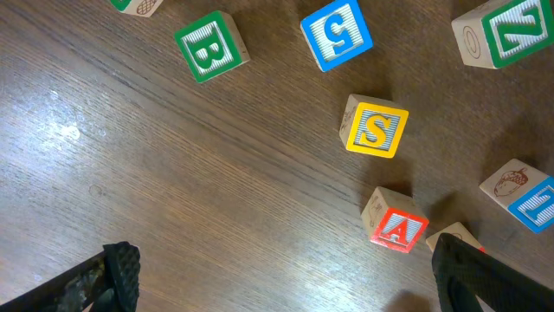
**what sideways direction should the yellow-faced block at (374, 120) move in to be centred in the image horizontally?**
left

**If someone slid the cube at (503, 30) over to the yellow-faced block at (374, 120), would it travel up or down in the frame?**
down

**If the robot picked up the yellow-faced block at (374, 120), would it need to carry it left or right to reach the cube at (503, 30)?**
right

